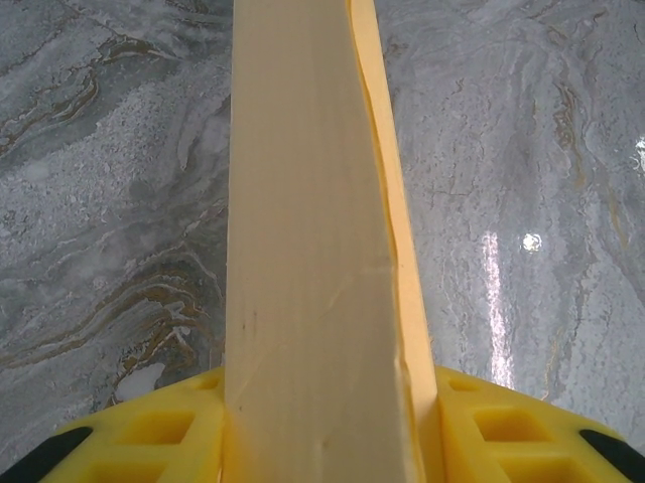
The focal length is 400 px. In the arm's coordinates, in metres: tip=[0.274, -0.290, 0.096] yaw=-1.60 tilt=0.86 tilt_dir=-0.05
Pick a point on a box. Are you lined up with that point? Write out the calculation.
Box: pixel (312, 242)
Where the gripper would land, going straight down: (333, 390)
Gap right in the picture ~ -0.005 m
Gap up in the picture ~ 0.026 m
Picture right, in the arm's axes = (cos(yaw), sin(yaw)) = (cos(-1.60), sin(-1.60)) = (-0.029, -1.000)
Picture up, in the arm's axes = (-sin(yaw), cos(yaw)) = (1.000, -0.029)
Move = gap right * picture right + gap up * picture up = -0.005 * (-0.029, -1.000) + 0.026 * (1.000, -0.029) = (0.026, 0.004) m
New position = tip + move = (0.274, -0.290) + (0.026, 0.004) = (0.300, -0.286) m
Length of the move = sqrt(0.026**2 + 0.004**2) = 0.026 m
Lined up (within 0.02 m)? 0.026 >= 0.02, so no
